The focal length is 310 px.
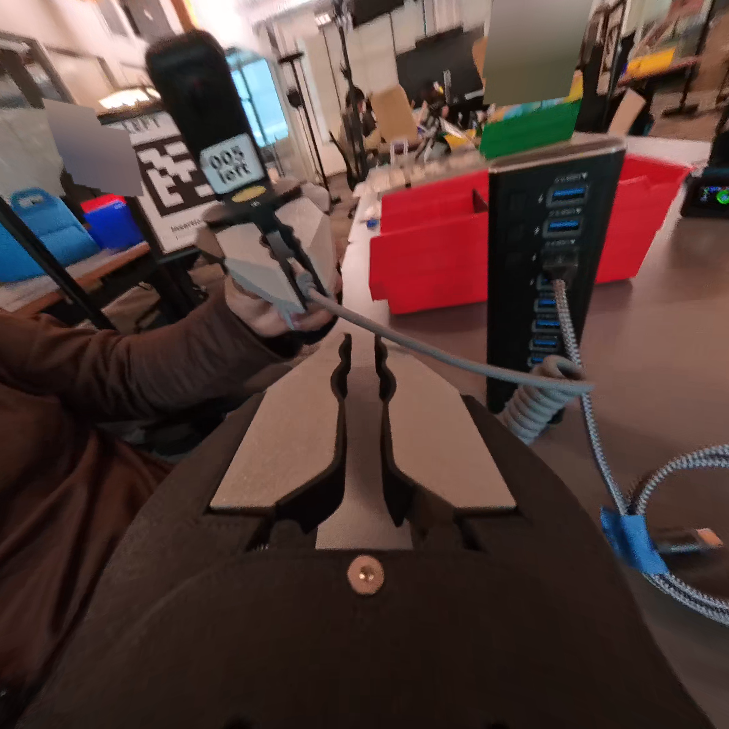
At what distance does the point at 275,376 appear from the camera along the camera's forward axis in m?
0.456

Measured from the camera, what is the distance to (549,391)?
0.121 m

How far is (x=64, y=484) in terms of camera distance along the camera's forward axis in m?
0.260

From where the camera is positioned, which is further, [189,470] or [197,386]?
[197,386]

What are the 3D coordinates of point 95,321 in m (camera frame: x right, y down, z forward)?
(-1.005, -0.159, 1.141)

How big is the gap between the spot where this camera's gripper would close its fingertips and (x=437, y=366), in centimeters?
16.2

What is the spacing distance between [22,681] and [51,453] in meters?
0.168

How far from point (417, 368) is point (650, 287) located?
35.2cm

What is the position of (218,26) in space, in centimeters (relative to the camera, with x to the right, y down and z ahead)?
(-197.2, -456.1, 413.1)

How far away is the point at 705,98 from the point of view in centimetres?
428.9

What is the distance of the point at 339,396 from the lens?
0.314ft

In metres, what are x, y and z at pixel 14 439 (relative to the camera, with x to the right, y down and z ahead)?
(-0.296, 0.063, 0.259)

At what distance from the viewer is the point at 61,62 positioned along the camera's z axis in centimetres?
345.8

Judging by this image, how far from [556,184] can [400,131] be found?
1846 mm

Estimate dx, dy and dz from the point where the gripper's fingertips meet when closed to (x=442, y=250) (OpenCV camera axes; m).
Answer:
(0.082, -0.105, 0.166)

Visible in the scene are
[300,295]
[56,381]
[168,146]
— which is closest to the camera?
[300,295]

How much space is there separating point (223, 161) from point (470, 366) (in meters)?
0.224

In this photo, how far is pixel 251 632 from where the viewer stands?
4.3cm

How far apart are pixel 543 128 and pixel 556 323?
1187 mm

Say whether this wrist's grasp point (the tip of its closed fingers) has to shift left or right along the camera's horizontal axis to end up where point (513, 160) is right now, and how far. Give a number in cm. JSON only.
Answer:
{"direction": "right", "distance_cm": 7.0}

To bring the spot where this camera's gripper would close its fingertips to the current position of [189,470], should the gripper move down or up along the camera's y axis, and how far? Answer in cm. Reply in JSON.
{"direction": "down", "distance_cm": 3.9}

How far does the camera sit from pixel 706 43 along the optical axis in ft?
12.578

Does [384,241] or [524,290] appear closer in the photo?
[524,290]

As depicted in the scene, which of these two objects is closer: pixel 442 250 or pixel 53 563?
pixel 53 563

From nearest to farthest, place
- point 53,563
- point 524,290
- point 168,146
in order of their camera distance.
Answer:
point 524,290, point 53,563, point 168,146

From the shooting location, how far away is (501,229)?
15.3cm

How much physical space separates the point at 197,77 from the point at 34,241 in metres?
1.278
